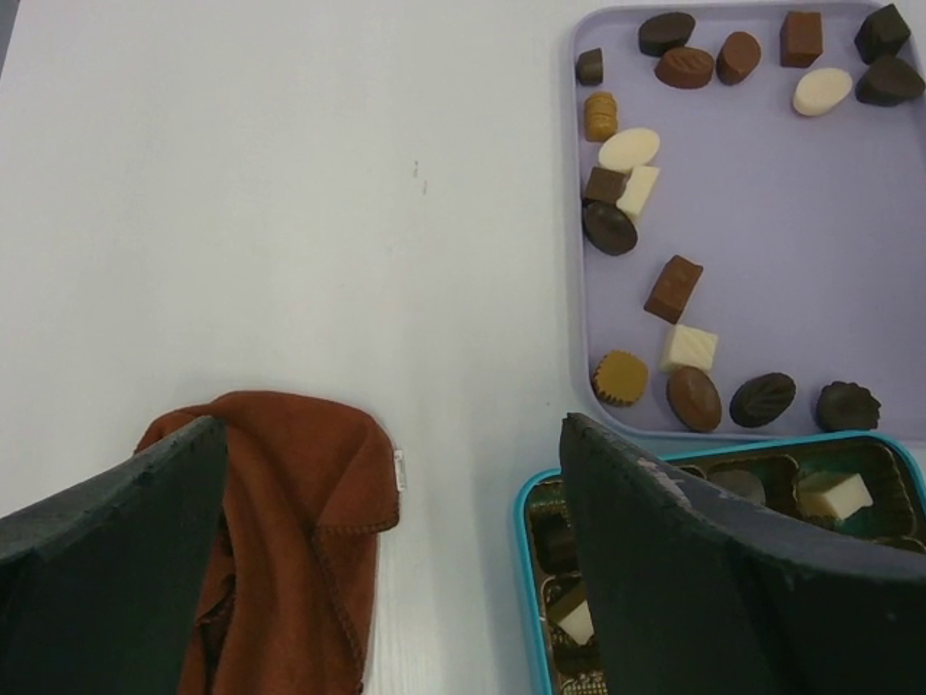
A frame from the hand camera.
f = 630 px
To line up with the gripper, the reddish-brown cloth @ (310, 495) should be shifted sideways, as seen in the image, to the right.
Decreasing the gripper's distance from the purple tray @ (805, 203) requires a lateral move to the right.
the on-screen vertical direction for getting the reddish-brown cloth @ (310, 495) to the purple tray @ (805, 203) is up
